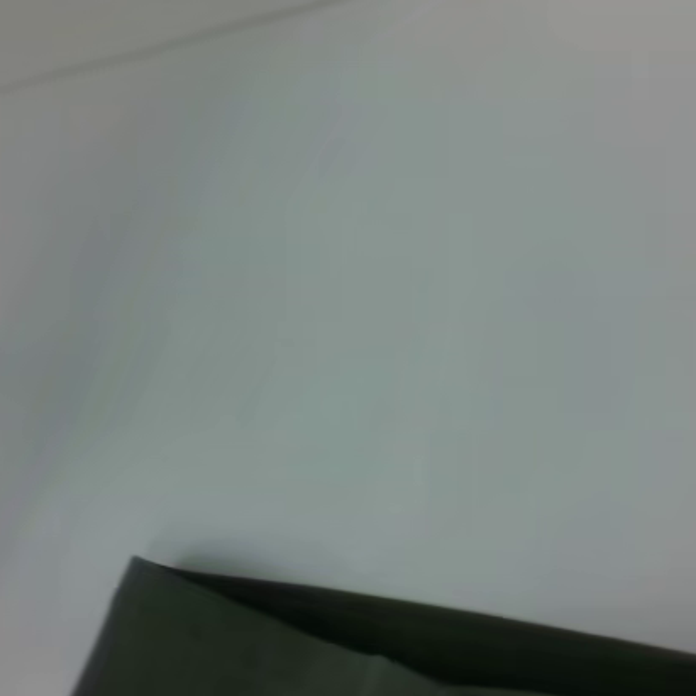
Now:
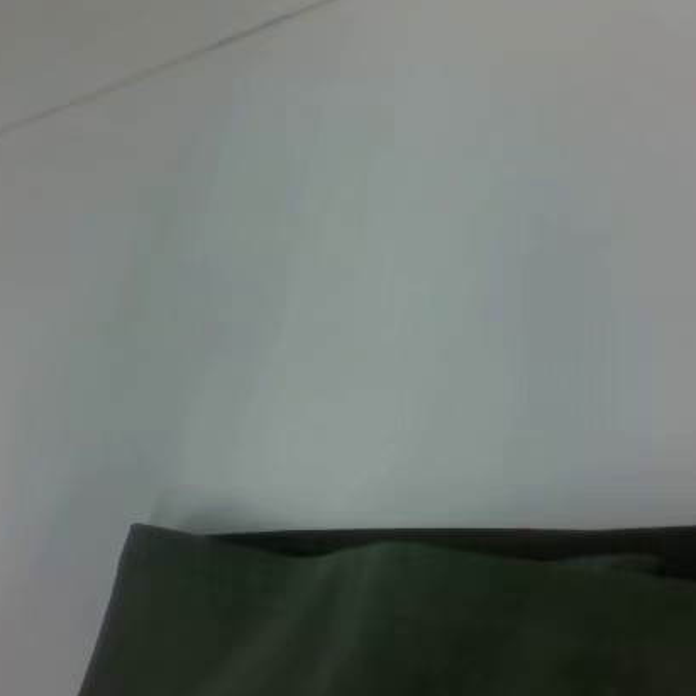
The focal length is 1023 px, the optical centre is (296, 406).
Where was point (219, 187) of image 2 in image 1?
[258, 181]
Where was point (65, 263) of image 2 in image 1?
[73, 244]
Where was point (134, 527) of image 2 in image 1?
[134, 560]
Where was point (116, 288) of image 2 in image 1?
[129, 281]
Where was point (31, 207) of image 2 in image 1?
[40, 177]
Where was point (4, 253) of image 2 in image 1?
[5, 224]
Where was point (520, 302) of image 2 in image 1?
[613, 360]
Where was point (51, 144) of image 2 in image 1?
[70, 111]
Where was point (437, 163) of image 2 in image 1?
[521, 186]
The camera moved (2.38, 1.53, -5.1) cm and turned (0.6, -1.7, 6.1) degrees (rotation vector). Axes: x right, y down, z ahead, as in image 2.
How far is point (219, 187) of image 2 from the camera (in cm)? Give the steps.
Same point in image 1: (258, 181)
Lens distortion: small
With the camera's turn undone = (258, 181) rotated by (-0.6, 1.7, -6.1) degrees = (265, 196)
Parallax in x = 265 - 219 = 46 px
Pixels from centre = 265 - 296 = -31 px
Depth = (focal length × move right - pixels from centre × move ahead) / parallax = (1023 × 2.38 - (-31) × (-5.1)) / 46 = (2434.74 - 158.1) / 46 = 2276.64 / 46 = 49.5 cm
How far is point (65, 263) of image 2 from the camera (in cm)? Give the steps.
Same point in image 1: (73, 244)
Lens distortion: small
With the camera's turn undone = (73, 244) rotated by (-0.6, 1.7, -6.1) degrees = (90, 279)
Parallax in x = 90 - 65 = 25 px
Pixels from centre = 90 - 296 = -206 px
Depth = (focal length × move right - pixels from centre × move ahead) / parallax = (1023 × 2.38 - (-206) × (-5.1)) / 25 = (2434.74 - 1050.6) / 25 = 1384.14 / 25 = 55.4 cm
